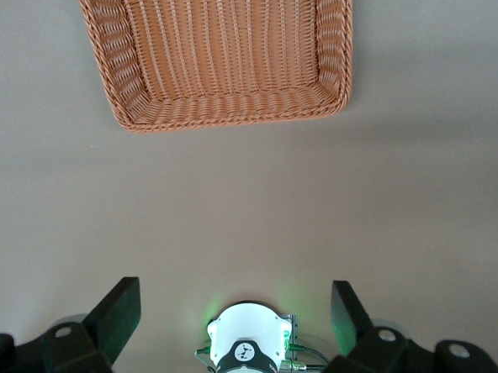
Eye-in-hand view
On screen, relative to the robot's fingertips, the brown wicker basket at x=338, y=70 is higher.
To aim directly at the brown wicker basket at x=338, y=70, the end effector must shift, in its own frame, up.
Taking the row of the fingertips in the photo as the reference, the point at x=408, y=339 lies below it.
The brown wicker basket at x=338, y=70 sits 38.3 cm from the gripper's fingertips.
